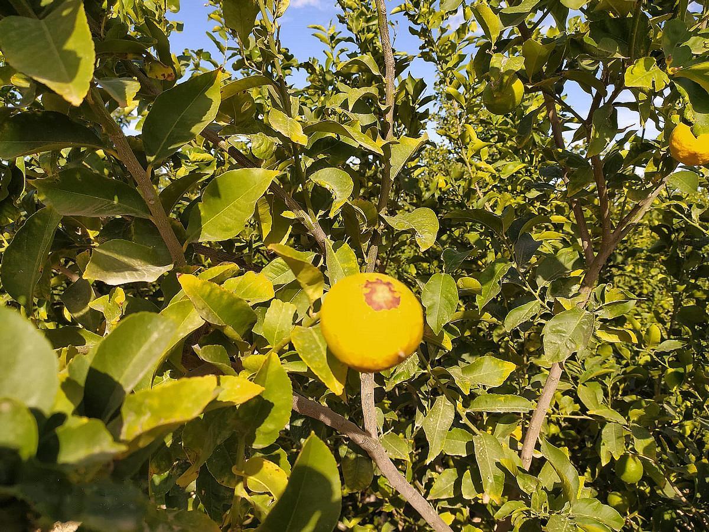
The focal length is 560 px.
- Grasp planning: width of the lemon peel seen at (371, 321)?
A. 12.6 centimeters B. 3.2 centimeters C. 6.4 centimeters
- C
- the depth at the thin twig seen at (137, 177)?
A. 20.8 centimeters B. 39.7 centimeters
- B
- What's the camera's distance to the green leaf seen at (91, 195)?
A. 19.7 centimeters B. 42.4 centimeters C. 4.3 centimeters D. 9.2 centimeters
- B
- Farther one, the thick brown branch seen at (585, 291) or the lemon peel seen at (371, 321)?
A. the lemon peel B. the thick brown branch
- B
